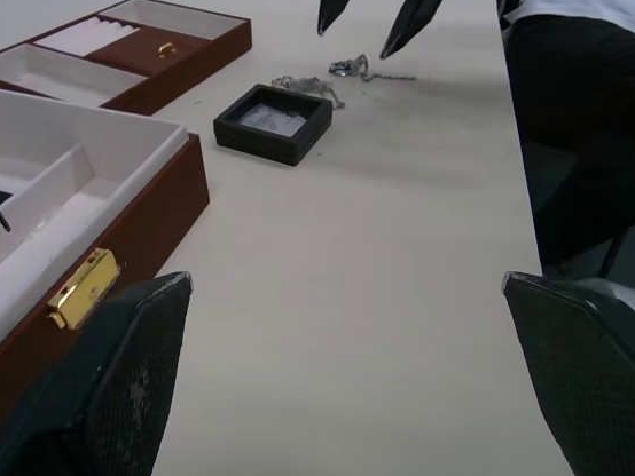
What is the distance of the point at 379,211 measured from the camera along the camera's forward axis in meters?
0.289

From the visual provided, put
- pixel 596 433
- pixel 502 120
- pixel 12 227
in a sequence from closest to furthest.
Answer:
1. pixel 596 433
2. pixel 12 227
3. pixel 502 120

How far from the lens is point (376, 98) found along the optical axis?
0.394 meters

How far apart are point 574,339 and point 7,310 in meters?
0.176

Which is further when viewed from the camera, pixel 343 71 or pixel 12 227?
pixel 343 71

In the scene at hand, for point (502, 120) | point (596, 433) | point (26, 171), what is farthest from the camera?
point (502, 120)

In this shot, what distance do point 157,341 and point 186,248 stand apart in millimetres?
190

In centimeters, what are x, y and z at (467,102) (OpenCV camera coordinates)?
(12.9, -11.7, 39.3)

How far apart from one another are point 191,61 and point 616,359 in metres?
0.400

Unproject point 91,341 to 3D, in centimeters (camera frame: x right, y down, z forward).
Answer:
(-3.3, 1.5, 6.5)

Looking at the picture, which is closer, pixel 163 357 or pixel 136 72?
pixel 163 357

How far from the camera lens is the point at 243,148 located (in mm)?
332

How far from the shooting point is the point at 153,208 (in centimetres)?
22.9

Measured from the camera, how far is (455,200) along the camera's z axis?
0.297 m

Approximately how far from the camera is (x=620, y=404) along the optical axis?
0.065 meters

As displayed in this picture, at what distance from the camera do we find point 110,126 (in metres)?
0.262

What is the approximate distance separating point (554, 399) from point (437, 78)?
15.43 inches

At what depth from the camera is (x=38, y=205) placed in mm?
259

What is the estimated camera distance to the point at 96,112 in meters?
0.259

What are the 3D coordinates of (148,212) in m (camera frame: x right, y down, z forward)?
(-0.085, -0.013, 0.226)

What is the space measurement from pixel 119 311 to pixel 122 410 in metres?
0.015

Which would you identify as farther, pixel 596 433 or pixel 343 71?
pixel 343 71

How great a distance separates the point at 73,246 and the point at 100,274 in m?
0.016
